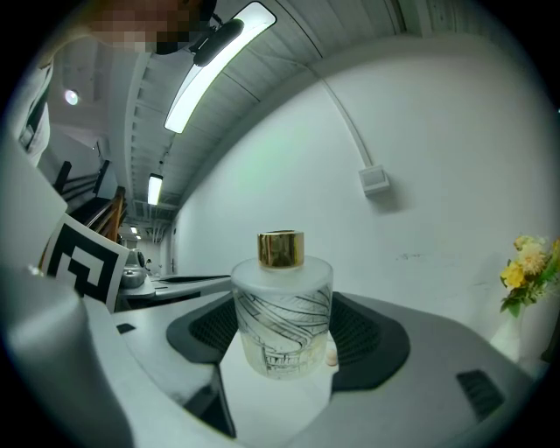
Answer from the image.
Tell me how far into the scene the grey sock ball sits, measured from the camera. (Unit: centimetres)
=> not found
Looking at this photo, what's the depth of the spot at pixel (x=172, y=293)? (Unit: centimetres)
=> 8.7 cm
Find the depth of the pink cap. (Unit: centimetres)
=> not in view
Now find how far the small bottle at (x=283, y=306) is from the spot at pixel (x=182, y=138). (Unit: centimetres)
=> 206.7 cm
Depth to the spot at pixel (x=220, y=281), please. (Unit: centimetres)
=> 13.1 cm
